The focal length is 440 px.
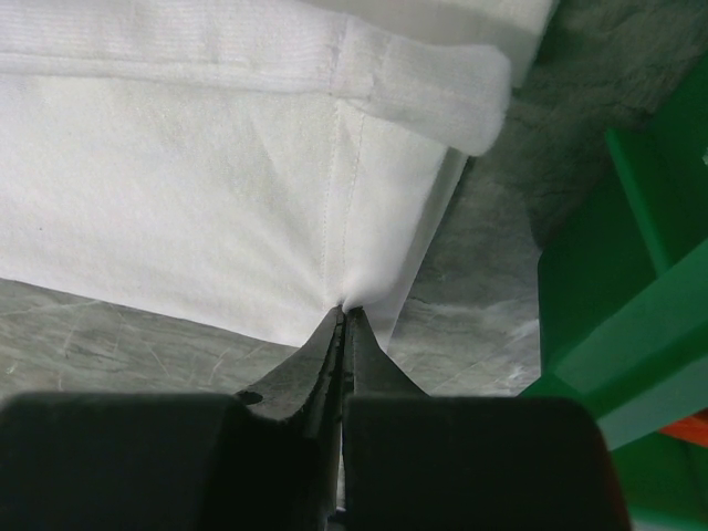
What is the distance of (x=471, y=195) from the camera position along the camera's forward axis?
0.114 metres

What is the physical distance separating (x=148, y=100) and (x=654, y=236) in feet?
0.362

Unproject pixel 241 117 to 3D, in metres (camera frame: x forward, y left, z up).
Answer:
(0.105, 0.029, 0.035)

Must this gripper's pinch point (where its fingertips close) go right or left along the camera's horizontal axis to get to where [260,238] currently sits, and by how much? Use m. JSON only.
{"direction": "left", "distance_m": 0.027}

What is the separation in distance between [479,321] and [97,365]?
214mm

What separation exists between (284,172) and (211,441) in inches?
3.61

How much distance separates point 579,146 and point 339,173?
0.057 meters

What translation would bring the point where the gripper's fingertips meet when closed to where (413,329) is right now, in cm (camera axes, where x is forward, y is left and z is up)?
(1.4, -2.4, -0.6)

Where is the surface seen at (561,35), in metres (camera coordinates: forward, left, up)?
(0.082, -0.038, 0.043)

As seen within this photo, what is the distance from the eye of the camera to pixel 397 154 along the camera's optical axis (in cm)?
10.3

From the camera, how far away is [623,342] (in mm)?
58

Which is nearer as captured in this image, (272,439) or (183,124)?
(272,439)

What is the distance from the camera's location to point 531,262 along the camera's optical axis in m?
0.128

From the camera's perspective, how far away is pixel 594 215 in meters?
0.099

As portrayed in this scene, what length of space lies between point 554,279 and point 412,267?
0.042 m

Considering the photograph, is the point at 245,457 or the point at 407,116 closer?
the point at 245,457

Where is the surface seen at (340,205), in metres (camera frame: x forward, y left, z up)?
(0.119, 0.006, 0.016)

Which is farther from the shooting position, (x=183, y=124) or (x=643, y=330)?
(x=183, y=124)

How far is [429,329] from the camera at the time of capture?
0.162 m

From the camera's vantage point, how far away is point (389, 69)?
86 mm

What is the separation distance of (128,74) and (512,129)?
0.089 meters

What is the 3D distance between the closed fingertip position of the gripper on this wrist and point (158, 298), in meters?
0.079

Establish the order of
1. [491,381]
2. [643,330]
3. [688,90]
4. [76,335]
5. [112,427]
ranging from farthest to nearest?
1. [76,335]
2. [491,381]
3. [688,90]
4. [643,330]
5. [112,427]

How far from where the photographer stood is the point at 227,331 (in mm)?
188

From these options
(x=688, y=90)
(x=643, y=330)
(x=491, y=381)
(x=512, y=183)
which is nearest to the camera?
(x=643, y=330)

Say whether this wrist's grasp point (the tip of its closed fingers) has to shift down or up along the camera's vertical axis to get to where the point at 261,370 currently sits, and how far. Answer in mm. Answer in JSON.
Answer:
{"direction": "down", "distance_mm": 33}

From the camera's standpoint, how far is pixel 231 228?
135 mm
